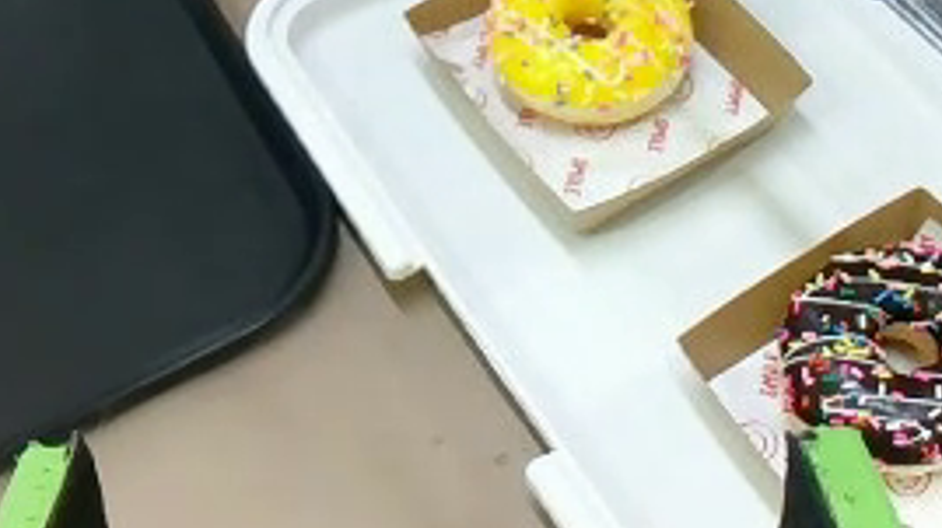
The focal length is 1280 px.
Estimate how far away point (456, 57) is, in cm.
60.0
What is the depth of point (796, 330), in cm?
47.0
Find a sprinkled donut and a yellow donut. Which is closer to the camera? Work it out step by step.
Sprinkled donut: at (922, 414), depth ≈ 43.4 cm
Yellow donut: at (586, 29), depth ≈ 58.8 cm
Depths: 43.4 < 58.8
Answer: sprinkled donut
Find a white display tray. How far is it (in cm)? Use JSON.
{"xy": [572, 316], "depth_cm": 51.2}
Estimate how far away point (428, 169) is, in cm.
57.5
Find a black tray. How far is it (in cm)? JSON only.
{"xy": [26, 194], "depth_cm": 58.4}
